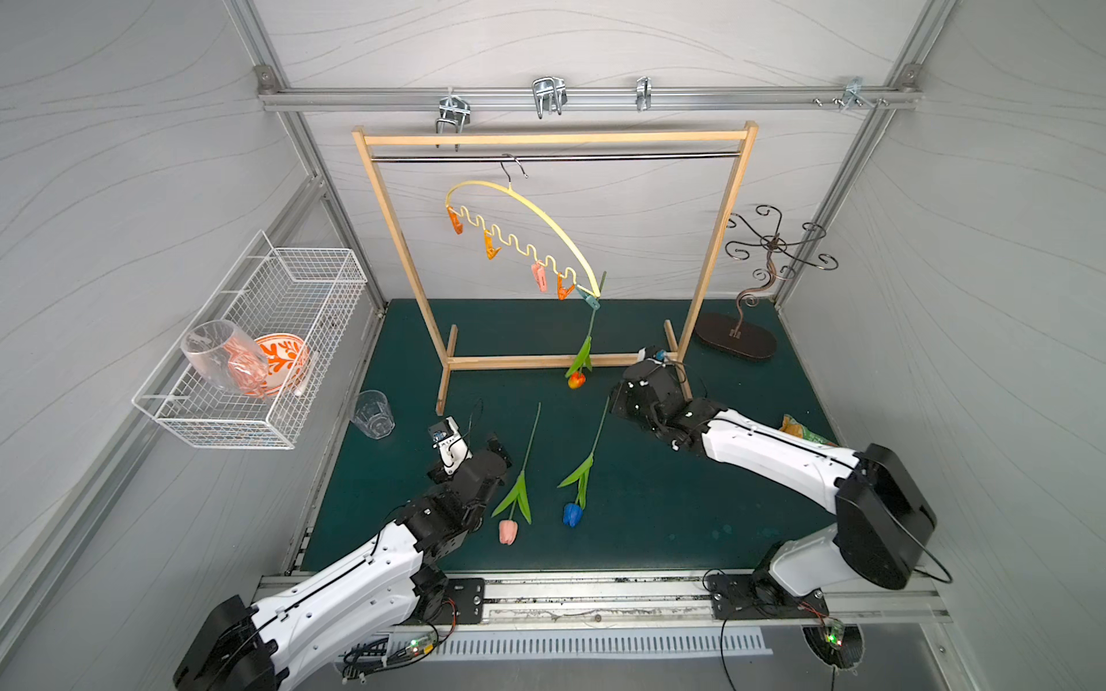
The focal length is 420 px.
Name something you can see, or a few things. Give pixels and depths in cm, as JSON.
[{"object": "blue tulip flower", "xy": [573, 512], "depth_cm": 82.5}, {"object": "metal hook bracket", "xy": [455, 109], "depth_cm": 80.4}, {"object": "pink tulip flower", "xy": [508, 529], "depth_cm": 80.9}, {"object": "clear plastic pitcher", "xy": [212, 349], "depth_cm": 49.2}, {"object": "metal hook bracket", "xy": [852, 93], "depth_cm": 78.6}, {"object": "bronze wire jewelry stand", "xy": [752, 340], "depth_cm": 112.7}]
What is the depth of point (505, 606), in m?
0.752
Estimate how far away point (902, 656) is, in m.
0.712
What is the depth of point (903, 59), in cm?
79.2
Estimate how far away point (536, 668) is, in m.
0.691
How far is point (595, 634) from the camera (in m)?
0.724
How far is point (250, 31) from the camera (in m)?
0.739
